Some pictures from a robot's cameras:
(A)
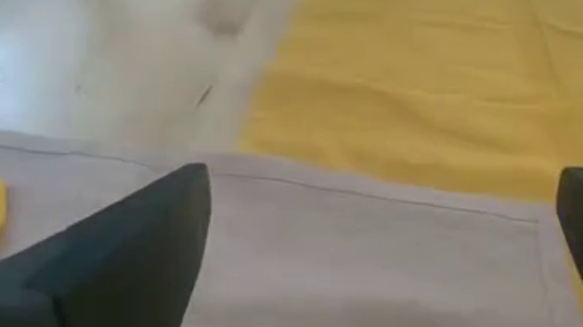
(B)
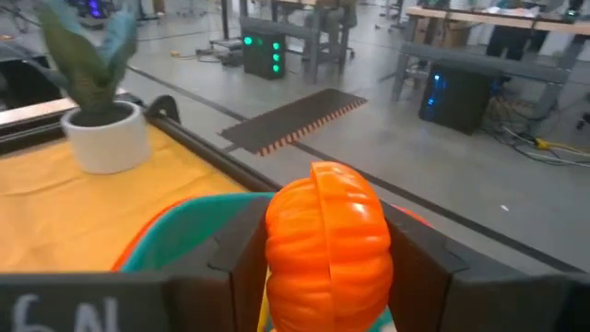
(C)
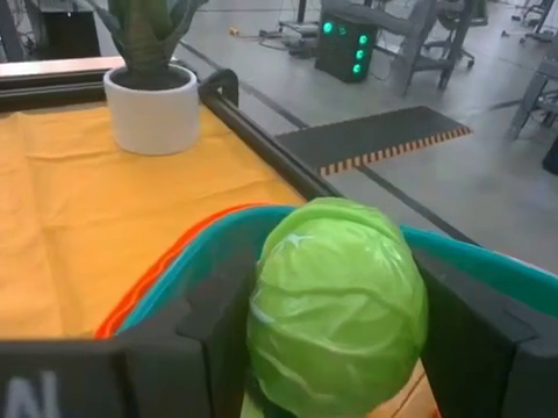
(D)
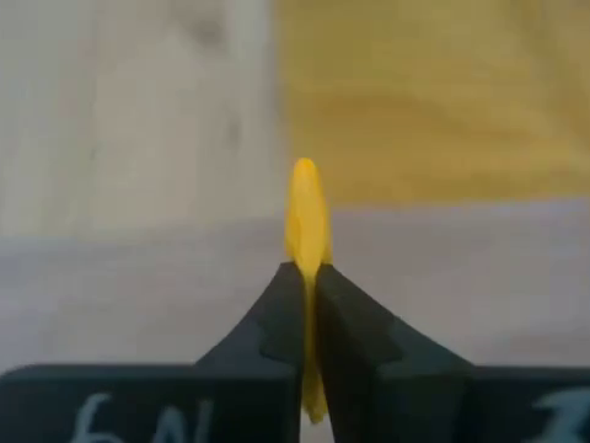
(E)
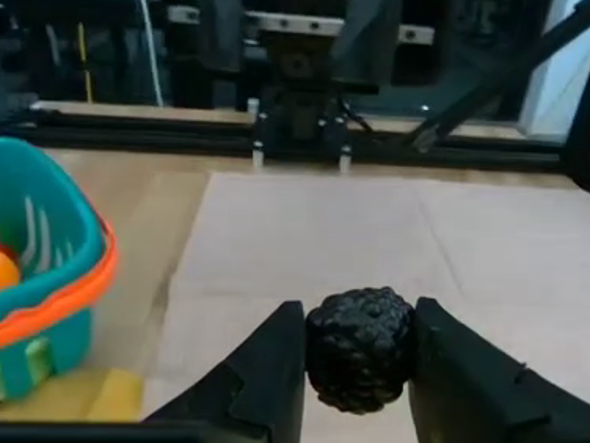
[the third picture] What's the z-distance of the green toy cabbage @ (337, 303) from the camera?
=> 0.074 metres
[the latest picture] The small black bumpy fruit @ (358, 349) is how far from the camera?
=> 0.093 metres
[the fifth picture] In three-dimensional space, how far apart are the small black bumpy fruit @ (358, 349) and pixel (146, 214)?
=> 0.434 metres
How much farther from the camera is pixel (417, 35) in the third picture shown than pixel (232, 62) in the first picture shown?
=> 2.531 metres
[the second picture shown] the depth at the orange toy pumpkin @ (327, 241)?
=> 0.075 metres
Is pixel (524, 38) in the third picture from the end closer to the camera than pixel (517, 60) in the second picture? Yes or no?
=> No
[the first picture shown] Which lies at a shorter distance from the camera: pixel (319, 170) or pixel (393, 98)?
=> Pixel (319, 170)
